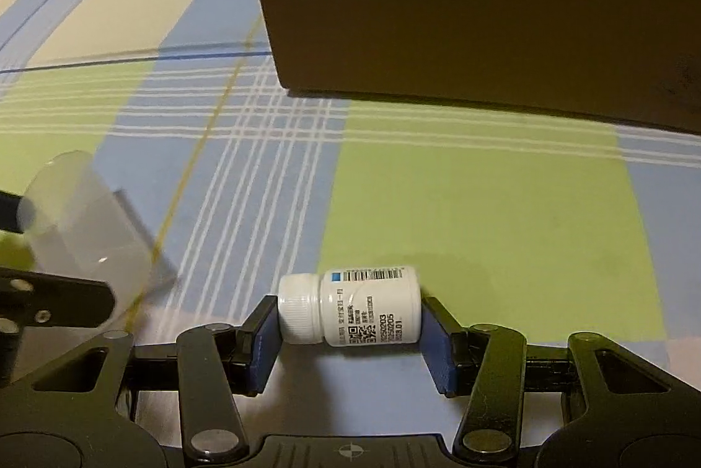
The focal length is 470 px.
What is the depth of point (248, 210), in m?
0.210
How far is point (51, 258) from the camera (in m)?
0.165
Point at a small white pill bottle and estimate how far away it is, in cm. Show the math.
Position in the image: (339, 305)
Edge pixels: (347, 268), (351, 345)
Apparent span = sqrt((351 - 347)^2 + (345 - 268)^2) = 77 px
Physical span ≈ 2.3 cm
Depth = focal length * physical span / apparent span = 470 * 2.3 / 77 = 14.0 cm
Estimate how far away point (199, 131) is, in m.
0.245
